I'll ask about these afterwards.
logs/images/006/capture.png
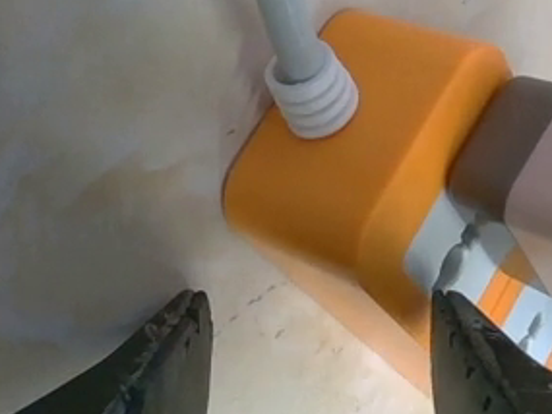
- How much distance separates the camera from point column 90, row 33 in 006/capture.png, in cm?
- 12.0 centimeters, roughly.
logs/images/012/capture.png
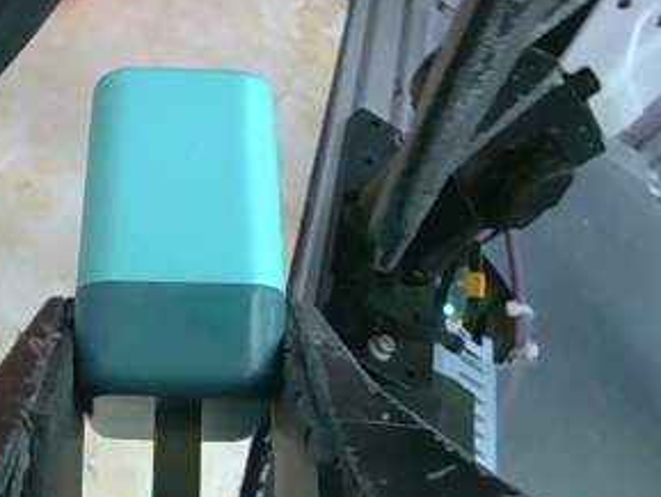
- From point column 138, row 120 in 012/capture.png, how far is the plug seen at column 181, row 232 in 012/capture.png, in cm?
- Close to 1.8 centimeters.
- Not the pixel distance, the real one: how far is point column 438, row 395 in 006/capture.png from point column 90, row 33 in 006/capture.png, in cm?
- About 7.4 centimeters.
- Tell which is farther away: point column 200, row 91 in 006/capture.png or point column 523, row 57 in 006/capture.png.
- Point column 523, row 57 in 006/capture.png is farther.
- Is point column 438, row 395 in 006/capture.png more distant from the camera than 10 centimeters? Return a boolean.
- True
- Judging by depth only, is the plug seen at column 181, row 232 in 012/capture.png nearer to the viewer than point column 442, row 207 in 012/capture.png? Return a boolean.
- True
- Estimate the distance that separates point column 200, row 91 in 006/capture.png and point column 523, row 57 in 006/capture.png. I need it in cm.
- I get 10.6 centimeters.
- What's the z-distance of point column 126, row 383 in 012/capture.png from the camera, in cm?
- I'd estimate 11.9 centimeters.
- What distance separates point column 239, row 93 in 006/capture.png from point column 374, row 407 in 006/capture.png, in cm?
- My estimate is 10.2 centimeters.
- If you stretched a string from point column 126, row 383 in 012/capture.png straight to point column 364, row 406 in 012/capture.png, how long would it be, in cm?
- Roughly 3.1 centimeters in a straight line.
